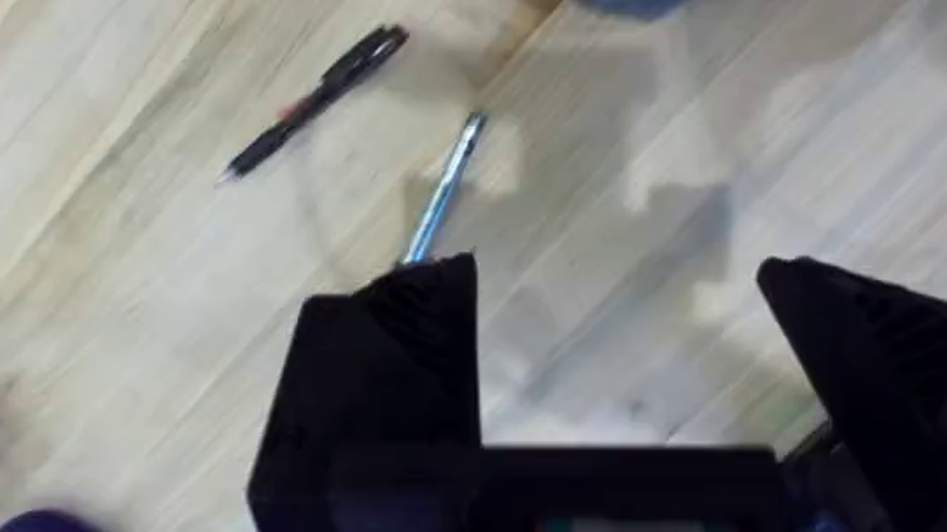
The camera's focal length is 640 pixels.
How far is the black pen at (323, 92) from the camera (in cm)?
37.6
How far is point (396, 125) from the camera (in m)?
0.368
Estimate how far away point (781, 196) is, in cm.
36.5
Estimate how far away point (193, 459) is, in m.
0.408
